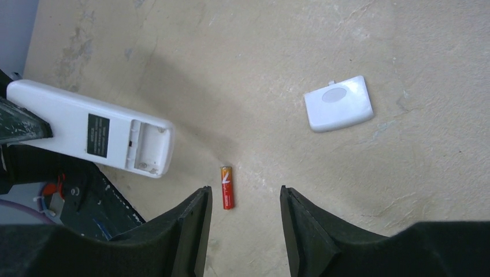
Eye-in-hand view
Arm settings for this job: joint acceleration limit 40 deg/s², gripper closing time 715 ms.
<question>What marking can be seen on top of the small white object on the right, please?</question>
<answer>A greyish oval</answer>
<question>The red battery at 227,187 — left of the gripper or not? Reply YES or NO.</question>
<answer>YES.</answer>
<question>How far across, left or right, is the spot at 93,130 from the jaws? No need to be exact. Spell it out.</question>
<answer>Left by five inches.</answer>
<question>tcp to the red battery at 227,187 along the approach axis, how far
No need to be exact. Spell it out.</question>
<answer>Two inches.</answer>
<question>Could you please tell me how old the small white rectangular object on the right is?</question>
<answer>The photo can't show its age.</answer>
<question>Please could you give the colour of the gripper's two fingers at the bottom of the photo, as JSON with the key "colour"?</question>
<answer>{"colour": "black"}</answer>
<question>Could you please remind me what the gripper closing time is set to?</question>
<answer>715 ms</answer>
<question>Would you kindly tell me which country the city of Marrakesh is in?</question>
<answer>Morocco</answer>
